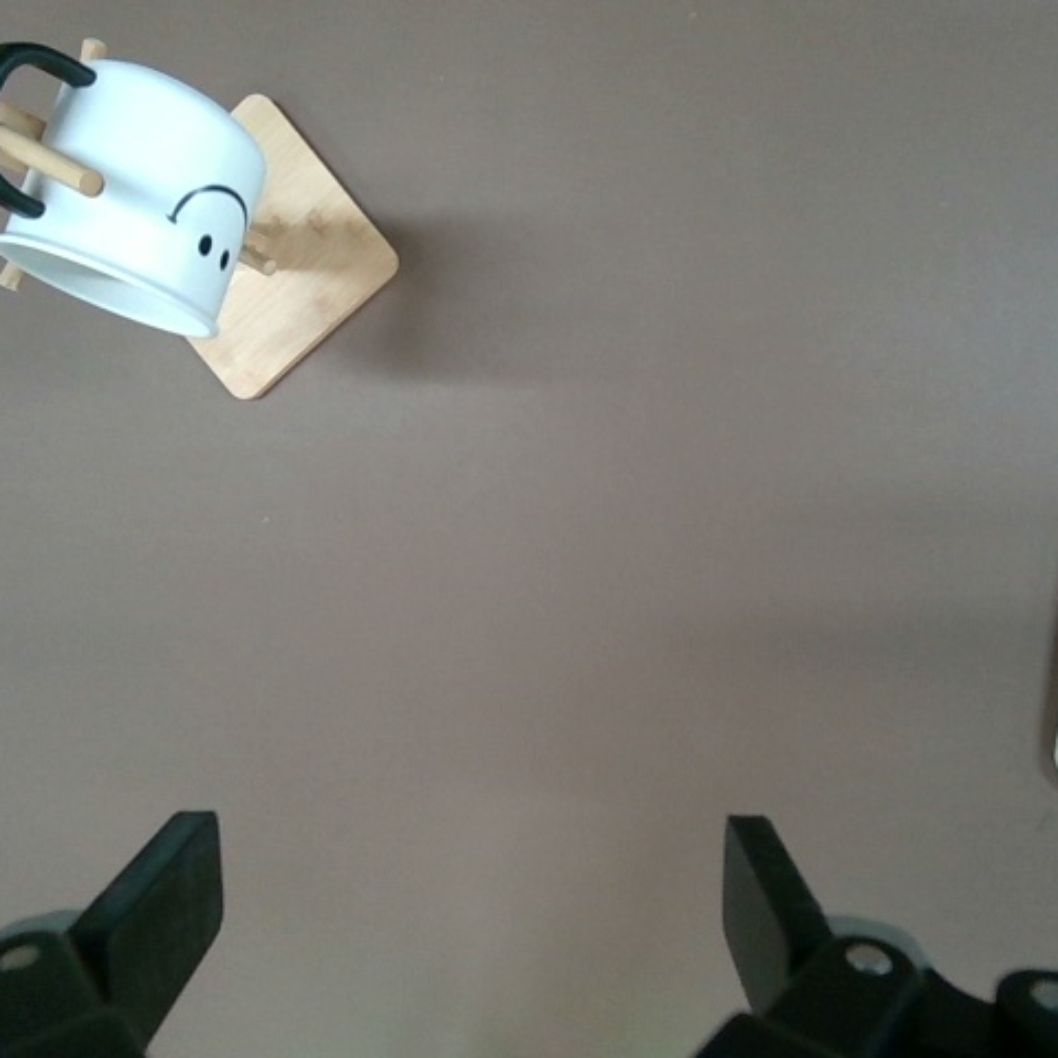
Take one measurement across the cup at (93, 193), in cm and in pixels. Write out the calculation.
Actual size ≈ 10.1 cm
Edge pixels: (64, 289), (135, 64)
Size in the image = sqrt((135 - 64)^2 + (289 - 64)^2) = 236 px
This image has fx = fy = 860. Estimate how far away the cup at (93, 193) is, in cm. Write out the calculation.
Depth = focal length * actual size / size in the image = 860 * 10.1 / 236 = 36.8 cm
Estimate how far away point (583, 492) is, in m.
0.63
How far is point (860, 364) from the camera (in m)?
0.60
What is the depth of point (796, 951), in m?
0.12
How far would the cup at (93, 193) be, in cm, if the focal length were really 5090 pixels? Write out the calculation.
Depth = focal length * actual size / size in the image = 5090 * 10.1 / 236 = 217.8 cm
